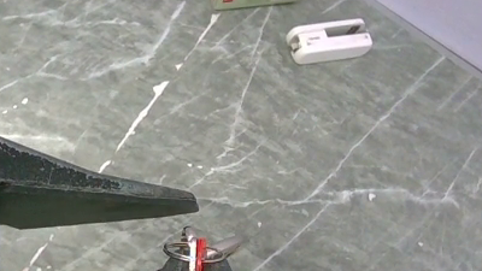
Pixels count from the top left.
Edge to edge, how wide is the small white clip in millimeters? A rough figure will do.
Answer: 43 millimetres.
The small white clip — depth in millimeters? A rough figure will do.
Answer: 552 millimetres.
